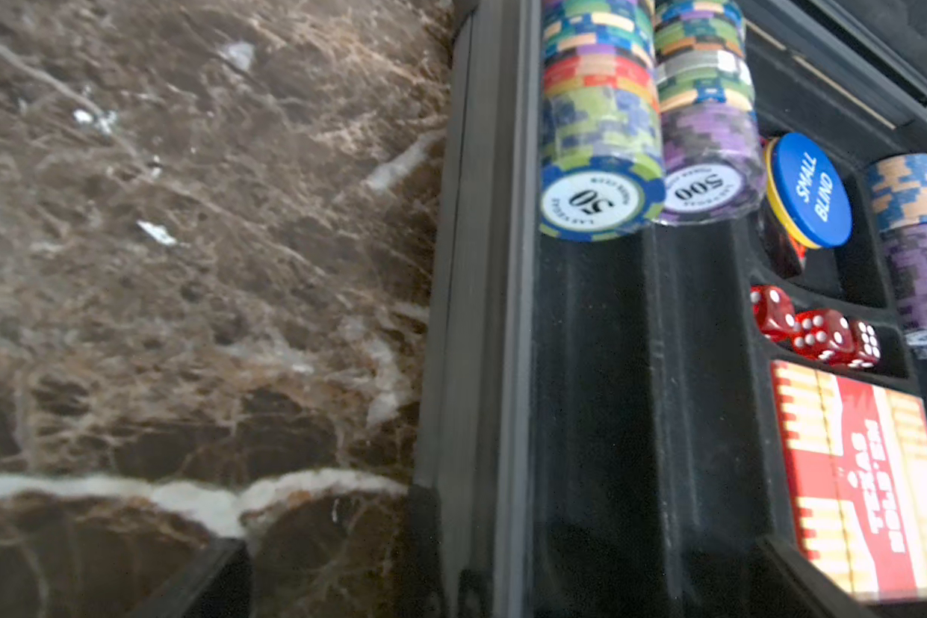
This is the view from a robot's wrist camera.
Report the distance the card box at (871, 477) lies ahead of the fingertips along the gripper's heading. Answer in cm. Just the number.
5.9

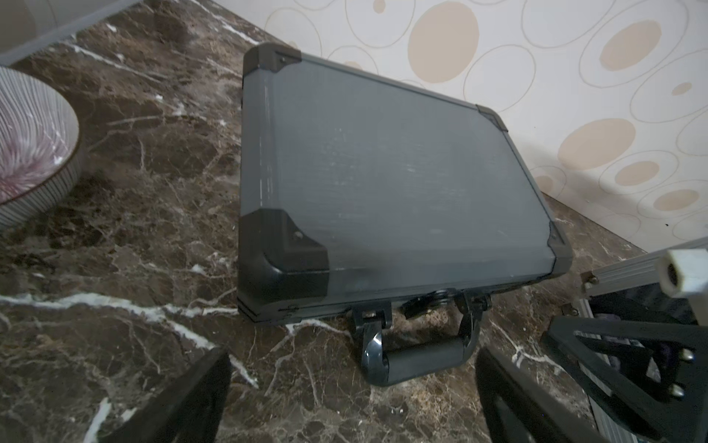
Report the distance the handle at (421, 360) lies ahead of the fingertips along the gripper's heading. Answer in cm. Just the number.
8.4

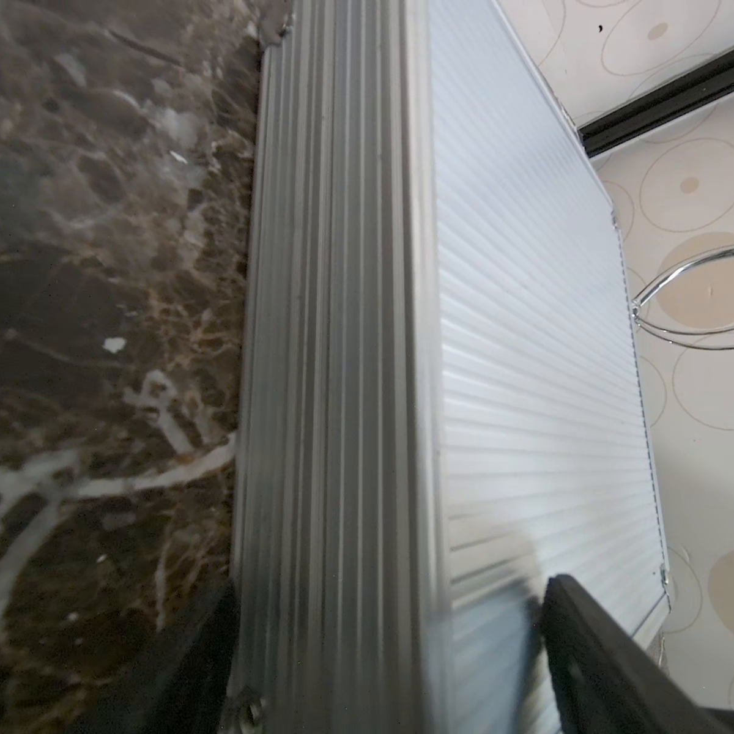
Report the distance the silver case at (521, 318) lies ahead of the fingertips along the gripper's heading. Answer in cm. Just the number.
4.5

